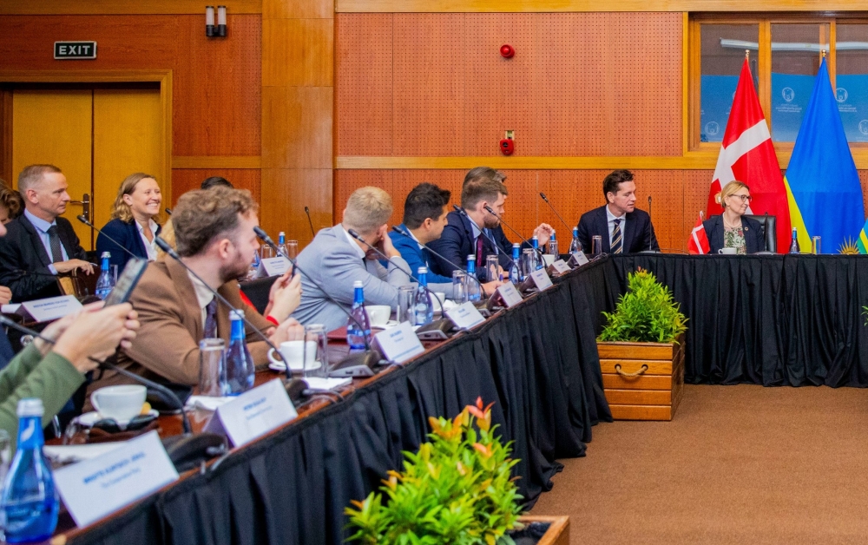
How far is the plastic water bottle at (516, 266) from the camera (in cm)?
447.7
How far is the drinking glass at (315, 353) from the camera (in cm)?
212.3
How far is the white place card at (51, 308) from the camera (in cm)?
299.0
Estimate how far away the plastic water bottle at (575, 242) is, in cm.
557.8
